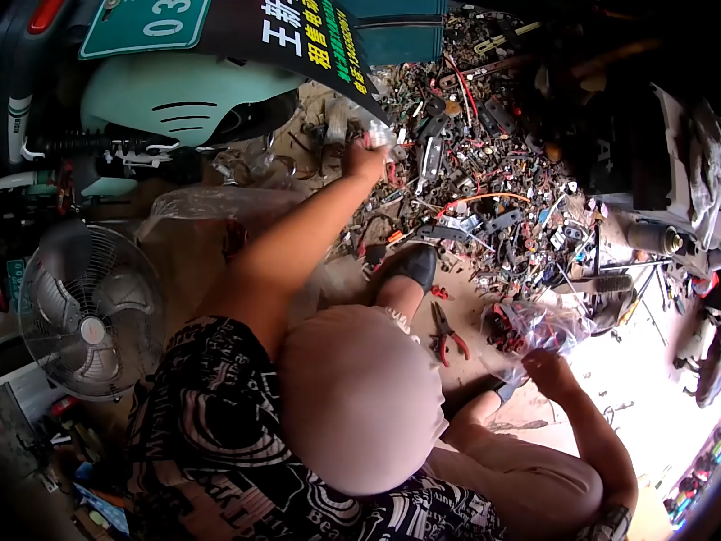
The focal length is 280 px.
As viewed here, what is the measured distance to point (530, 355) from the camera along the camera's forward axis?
0.428m

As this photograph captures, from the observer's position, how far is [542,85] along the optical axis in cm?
38.0

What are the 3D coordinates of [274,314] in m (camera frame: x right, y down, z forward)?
(-0.077, 0.040, 0.239)

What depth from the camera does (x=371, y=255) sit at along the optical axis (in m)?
0.562

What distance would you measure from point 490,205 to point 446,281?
0.175 m

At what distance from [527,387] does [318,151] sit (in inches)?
29.22

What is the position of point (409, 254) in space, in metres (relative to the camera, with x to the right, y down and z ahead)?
(0.095, -0.031, 0.532)

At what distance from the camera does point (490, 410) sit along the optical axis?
527 mm

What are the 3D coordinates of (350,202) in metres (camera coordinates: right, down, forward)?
(-0.013, -0.094, 0.375)

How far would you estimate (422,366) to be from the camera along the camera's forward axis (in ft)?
0.554

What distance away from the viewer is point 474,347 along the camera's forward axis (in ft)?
1.815

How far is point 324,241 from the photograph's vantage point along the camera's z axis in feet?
1.122

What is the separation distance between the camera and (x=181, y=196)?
0.293m

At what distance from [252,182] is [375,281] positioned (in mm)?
336

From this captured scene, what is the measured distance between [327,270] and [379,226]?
139mm

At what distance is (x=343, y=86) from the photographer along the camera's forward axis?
0.218 m

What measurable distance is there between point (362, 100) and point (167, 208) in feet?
0.874
